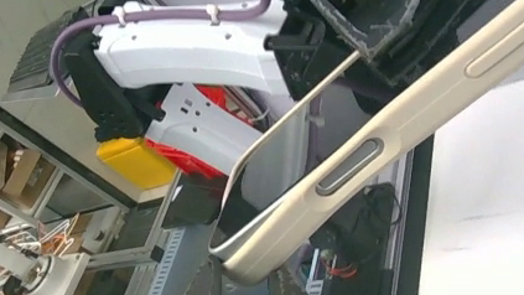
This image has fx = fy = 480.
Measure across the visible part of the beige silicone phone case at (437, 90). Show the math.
Physical size ≈ 1.0 cm
Edges: (425, 75), (456, 113)
Size in pixels = √((456 − 425)² + (113 − 75)²) = 49 px
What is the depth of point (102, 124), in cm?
47.3
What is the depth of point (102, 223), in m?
2.86
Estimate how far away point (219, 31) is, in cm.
35.5
